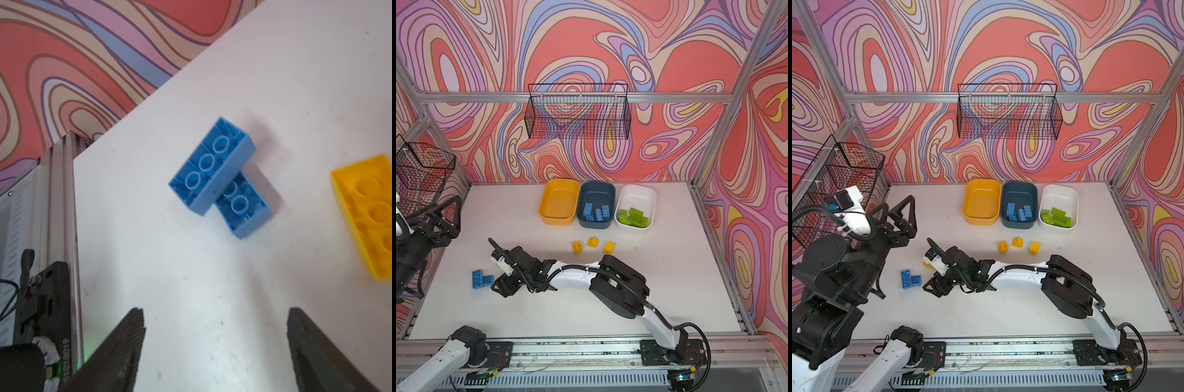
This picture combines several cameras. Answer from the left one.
What's the straight-line gap from fingertip to the yellow brick seen at <386, 217>?

Around 0.110 m to the yellow brick seen at <386, 217>.

